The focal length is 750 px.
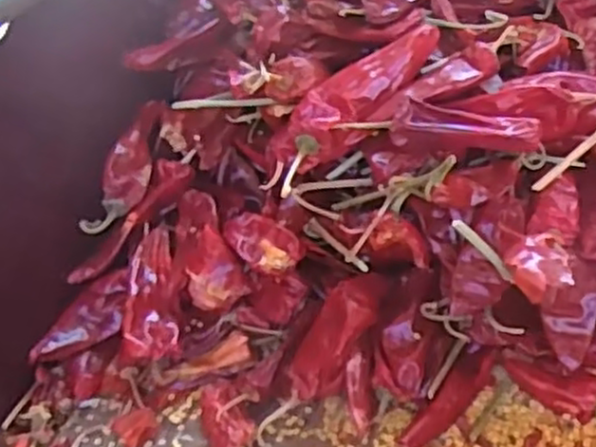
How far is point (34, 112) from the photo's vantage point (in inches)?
17.65

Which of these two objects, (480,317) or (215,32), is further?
(215,32)

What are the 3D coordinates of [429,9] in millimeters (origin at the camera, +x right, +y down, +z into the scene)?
(79, -130, 441)

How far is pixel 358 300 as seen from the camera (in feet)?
1.400

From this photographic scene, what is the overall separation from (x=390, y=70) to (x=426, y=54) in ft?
0.077

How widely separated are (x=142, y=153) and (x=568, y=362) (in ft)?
0.980

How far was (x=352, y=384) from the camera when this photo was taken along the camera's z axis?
0.424m

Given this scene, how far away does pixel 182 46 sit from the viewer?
52.9 centimetres

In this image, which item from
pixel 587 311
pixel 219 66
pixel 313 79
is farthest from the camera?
pixel 219 66

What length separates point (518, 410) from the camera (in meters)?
0.414

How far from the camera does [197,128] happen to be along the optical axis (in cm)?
53.6

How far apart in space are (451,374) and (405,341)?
3.2cm

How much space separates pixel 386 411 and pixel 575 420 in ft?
0.336

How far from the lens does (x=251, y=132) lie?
1.743 feet

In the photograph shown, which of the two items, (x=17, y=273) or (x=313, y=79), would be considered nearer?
(x=313, y=79)

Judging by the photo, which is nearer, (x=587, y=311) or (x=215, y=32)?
(x=587, y=311)

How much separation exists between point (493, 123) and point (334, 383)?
16.8 cm

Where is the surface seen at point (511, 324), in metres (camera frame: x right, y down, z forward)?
(0.114, 0.054, 0.397)

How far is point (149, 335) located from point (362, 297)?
0.416 ft

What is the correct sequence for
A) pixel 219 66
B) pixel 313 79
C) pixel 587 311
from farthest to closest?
1. pixel 219 66
2. pixel 313 79
3. pixel 587 311

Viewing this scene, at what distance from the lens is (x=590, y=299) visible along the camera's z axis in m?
0.393

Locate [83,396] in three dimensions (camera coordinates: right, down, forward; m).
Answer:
(-0.122, 0.098, 0.464)

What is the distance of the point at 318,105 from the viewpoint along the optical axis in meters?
0.425
